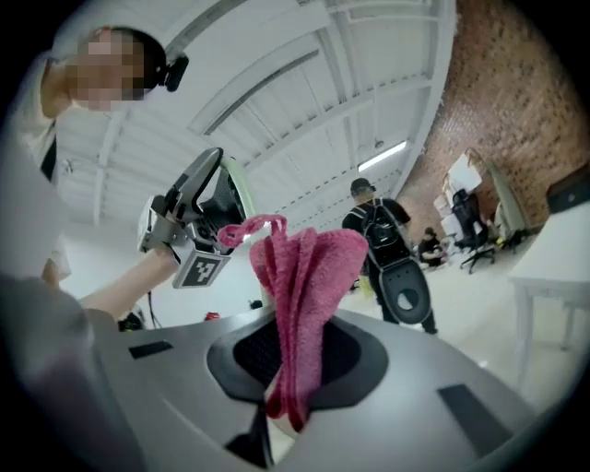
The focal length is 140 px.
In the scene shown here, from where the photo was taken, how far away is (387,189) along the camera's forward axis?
4.852 meters

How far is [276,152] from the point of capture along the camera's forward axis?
180.5cm

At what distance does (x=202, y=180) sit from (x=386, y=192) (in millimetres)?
6509

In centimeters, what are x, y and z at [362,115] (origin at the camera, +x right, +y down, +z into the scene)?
(104.8, -195.8, 172.1)

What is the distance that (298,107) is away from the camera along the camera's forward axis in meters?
1.406

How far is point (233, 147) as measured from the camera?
1.631m

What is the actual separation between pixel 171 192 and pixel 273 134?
2.065m

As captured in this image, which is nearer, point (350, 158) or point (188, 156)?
point (188, 156)

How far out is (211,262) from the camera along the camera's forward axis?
0.497 feet

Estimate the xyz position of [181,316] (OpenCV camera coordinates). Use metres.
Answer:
(-2.241, 1.550, 1.961)

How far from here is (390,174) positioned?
385.7 cm

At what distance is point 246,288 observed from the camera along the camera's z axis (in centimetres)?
380.8

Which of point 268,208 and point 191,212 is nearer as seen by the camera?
point 191,212

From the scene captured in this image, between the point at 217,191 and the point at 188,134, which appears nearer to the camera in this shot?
the point at 217,191

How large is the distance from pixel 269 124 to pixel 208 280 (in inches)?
80.74

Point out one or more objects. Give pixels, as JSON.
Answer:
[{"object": "cloth", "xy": [300, 296]}]

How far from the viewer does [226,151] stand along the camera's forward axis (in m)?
1.630

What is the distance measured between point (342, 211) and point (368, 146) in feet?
10.345
